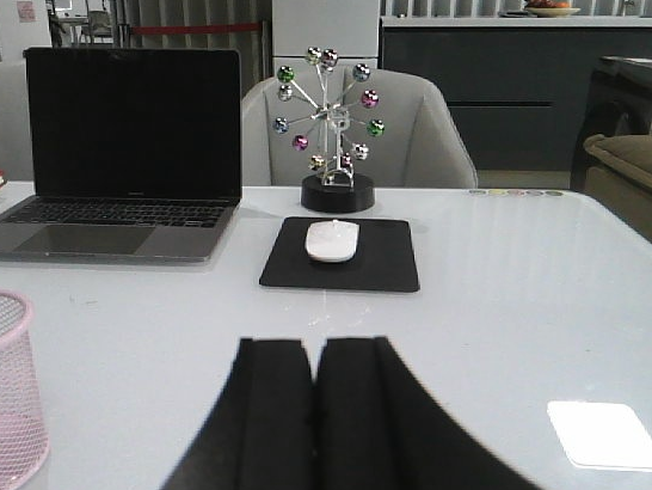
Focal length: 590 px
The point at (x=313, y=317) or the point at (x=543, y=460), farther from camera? The point at (x=313, y=317)
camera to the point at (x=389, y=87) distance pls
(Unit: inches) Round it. About 41 in
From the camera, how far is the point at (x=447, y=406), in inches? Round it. About 17 in
